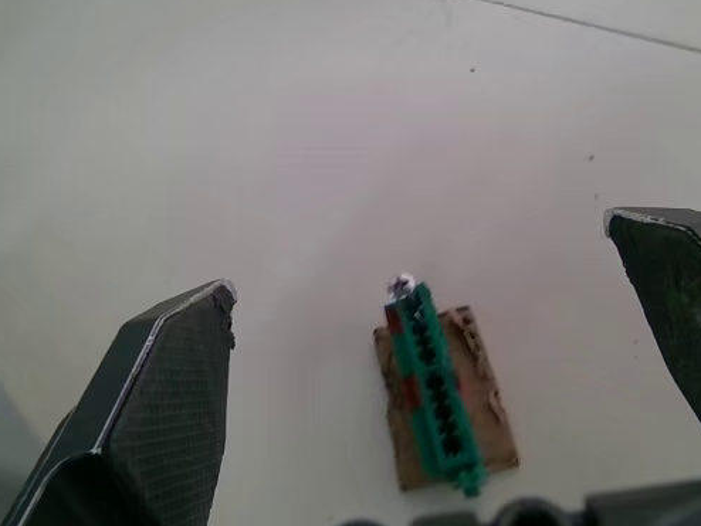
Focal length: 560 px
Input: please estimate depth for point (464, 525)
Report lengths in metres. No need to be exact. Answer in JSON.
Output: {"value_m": 0.06}
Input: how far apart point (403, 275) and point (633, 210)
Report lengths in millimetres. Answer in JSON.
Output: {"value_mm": 62}
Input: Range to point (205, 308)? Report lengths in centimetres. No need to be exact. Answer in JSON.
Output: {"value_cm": 9}
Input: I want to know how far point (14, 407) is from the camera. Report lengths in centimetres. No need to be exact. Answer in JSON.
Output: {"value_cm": 14}
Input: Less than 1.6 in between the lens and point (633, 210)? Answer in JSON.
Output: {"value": false}
